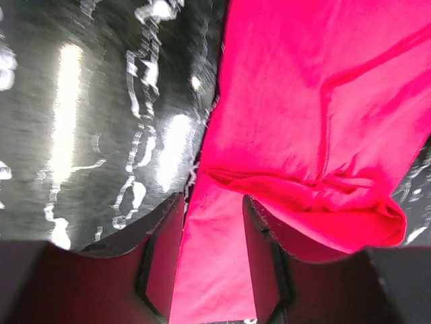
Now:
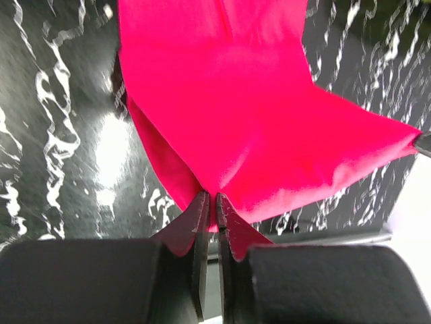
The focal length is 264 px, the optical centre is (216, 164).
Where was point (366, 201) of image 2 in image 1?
out of view
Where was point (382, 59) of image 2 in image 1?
out of view
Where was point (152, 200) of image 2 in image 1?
out of view
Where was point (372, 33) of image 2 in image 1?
out of view
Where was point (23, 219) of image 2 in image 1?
out of view
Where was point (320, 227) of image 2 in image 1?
out of view
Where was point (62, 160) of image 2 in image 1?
out of view
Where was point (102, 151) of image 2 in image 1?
out of view
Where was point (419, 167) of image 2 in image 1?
out of view
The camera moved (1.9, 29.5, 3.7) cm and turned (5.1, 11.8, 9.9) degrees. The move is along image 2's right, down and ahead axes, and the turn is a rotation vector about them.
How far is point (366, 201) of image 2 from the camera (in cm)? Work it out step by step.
Match in image 1: out of view, so can't triangulate
Depth ≈ 57.6 cm
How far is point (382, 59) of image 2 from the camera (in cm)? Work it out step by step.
Match in image 1: out of view, so can't triangulate
Depth ≈ 42.8 cm
